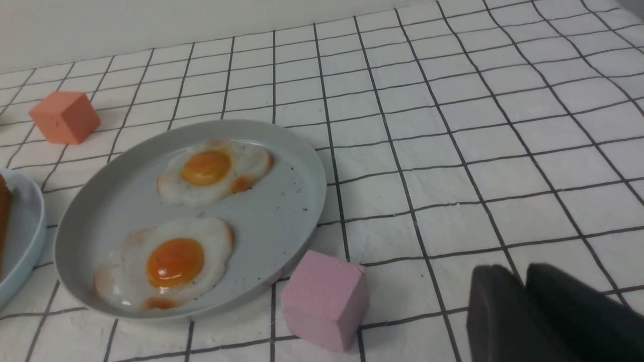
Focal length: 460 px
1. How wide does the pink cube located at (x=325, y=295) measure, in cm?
4.7
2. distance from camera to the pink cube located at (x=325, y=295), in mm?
229
